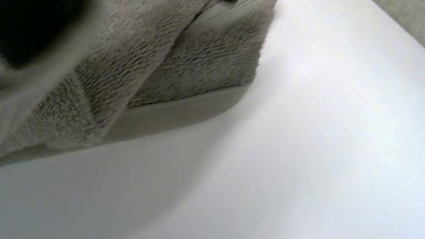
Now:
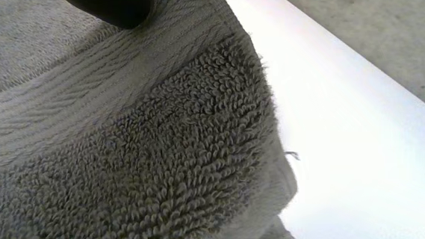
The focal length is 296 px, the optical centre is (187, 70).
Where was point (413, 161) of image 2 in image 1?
[423, 119]
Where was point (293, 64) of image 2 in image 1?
[322, 23]
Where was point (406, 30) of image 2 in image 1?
out of view
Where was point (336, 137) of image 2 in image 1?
[358, 95]
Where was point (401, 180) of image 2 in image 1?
[410, 135]
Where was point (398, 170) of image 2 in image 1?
[409, 126]
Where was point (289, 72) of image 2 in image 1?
[319, 31]
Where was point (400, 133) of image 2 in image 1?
[415, 92]
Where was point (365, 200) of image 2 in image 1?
[378, 152]
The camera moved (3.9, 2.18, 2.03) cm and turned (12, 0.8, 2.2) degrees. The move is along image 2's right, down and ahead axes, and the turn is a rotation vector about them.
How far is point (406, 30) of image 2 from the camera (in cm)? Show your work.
Match in image 1: out of view, so can't triangulate
Depth: about 49.0 cm
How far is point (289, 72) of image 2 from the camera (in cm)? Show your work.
Match in image 1: (319, 31)
Lens distortion: small
With the camera's turn undone = (319, 31) rotated by (-12, -0.8, -2.2) degrees = (313, 88)
Disparity in x = 313 - 289 = 24 px
Pixels from centre = 313 - 187 = 126 px
Depth = (focal length * move right - pixels from centre * move ahead) / disparity = (296 * 3.9 - 126 * 2.03) / 24 = (1154.4 - 255.78) / 24 = 898.62 / 24 = 37.4 cm
